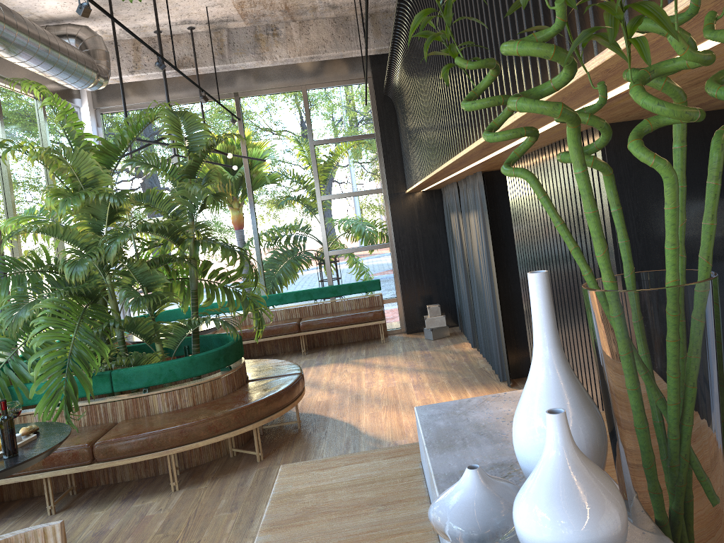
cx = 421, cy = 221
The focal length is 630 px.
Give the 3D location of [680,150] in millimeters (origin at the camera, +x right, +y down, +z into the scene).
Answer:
(419, -115, 1017)

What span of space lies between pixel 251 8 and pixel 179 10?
815 millimetres

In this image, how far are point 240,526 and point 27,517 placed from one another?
1.74m

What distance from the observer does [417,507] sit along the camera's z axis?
56.8 inches

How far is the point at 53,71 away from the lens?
596 cm

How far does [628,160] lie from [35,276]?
4666mm

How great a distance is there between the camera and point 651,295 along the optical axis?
89 centimetres

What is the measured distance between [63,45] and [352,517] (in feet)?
19.9

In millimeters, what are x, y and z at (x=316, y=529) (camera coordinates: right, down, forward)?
(-234, 689, 1400)

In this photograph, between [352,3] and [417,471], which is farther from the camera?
[352,3]

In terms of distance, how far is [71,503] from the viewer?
4478 millimetres

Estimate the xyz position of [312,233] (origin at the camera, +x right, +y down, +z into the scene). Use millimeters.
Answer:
(-1596, 181, 9189)

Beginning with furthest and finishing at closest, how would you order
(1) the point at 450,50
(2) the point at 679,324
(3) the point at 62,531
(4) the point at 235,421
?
1. (4) the point at 235,421
2. (3) the point at 62,531
3. (1) the point at 450,50
4. (2) the point at 679,324

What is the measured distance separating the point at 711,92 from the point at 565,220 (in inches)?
114

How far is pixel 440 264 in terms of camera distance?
9131mm

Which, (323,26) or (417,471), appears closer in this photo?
(417,471)

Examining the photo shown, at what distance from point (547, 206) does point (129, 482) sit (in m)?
4.84

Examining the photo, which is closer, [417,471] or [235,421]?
[417,471]

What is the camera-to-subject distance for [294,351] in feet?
29.4

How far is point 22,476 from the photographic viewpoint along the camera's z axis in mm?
4227

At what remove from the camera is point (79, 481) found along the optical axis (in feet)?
15.5

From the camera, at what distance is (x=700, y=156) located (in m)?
3.08

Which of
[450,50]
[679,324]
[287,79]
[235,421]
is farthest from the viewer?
[287,79]
